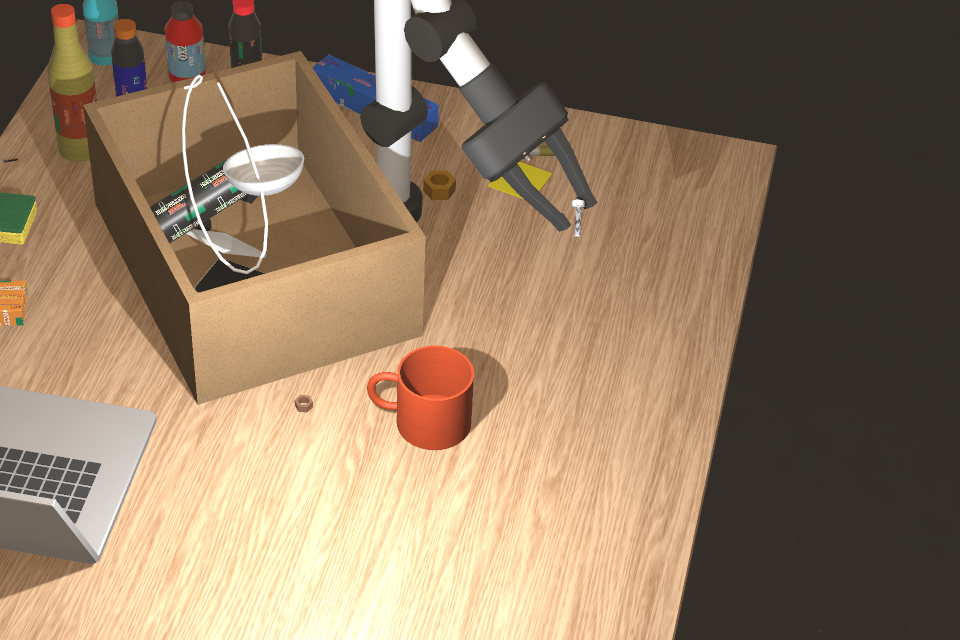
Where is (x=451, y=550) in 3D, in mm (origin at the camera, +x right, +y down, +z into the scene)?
(-33, 263, 2277)

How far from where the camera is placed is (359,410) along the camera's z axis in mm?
2427

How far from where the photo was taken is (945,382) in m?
3.449

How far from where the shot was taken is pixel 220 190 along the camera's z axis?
2.532 meters

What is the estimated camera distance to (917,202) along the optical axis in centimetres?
378.8

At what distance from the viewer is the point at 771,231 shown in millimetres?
3712

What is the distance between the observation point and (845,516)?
126.87 inches

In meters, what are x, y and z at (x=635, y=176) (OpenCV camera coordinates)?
(0.215, -0.199, 2.763)

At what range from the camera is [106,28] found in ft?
9.347

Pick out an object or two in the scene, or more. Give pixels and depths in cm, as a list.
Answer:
- bottle [184, 43]: 281.3 cm

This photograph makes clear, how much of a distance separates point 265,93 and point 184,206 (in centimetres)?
22.5

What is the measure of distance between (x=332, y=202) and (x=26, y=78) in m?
1.492

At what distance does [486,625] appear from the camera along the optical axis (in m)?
2.203

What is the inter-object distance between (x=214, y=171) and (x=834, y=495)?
4.118ft

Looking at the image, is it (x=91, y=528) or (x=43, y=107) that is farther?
(x=43, y=107)

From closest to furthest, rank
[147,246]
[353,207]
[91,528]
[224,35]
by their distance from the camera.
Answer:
[91,528]
[147,246]
[353,207]
[224,35]

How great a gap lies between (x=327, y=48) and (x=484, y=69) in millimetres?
1724

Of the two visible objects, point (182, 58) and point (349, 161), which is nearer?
point (349, 161)
